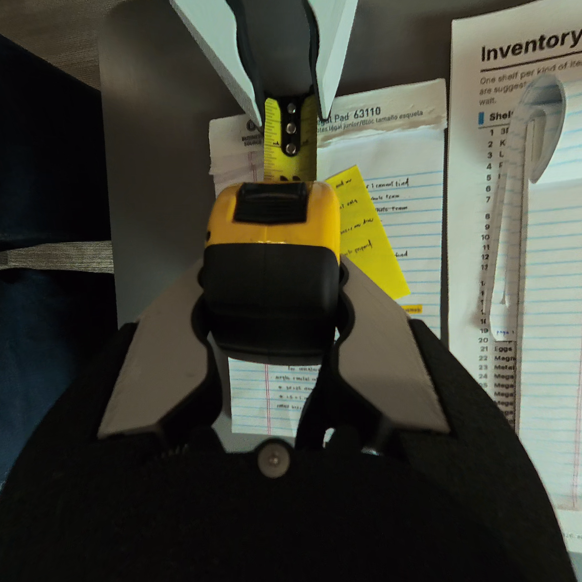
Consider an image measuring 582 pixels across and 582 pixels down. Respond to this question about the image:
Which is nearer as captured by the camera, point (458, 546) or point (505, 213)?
point (458, 546)

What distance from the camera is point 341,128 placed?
14.9 centimetres

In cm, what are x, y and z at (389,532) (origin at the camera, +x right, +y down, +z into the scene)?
(1.5, 3.8, 4.4)

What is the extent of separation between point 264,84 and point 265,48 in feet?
0.061

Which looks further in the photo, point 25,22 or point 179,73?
point 25,22

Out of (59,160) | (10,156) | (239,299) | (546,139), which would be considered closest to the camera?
(239,299)

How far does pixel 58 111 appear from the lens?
255mm

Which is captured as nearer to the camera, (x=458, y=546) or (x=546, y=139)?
(x=458, y=546)

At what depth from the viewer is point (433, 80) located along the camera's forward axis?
14.1cm

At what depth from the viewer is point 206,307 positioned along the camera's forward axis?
0.320 feet

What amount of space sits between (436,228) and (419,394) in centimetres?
11.0

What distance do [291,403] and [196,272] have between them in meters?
0.116

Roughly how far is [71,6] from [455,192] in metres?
1.483

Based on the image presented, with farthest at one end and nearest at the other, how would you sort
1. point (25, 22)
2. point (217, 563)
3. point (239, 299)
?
point (25, 22) > point (239, 299) > point (217, 563)

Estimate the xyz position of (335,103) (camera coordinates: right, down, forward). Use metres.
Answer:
(0.024, -0.102, 0.148)

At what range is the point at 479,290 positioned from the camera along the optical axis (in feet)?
0.504

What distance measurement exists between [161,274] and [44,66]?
26.6cm

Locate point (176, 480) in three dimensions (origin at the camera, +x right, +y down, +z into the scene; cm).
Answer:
(-2.1, 3.4, 4.8)

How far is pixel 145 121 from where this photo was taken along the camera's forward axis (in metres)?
0.171

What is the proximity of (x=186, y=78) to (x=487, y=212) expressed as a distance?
0.189 meters

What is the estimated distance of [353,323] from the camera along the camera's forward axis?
3.60 inches

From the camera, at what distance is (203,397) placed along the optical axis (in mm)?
68

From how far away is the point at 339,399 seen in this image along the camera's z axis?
2.88 inches
